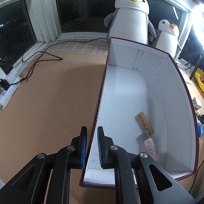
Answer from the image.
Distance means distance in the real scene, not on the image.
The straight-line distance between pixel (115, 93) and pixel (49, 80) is 20.1 cm.
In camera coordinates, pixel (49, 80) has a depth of 26.3 cm.
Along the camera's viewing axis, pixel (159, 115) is 22.5 cm out.
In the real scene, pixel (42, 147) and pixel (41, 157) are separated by 14.8 cm, point to point.
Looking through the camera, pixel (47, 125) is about 19.5 cm away.
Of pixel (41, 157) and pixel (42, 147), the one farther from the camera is pixel (42, 147).
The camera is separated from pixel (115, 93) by 24.9 cm.
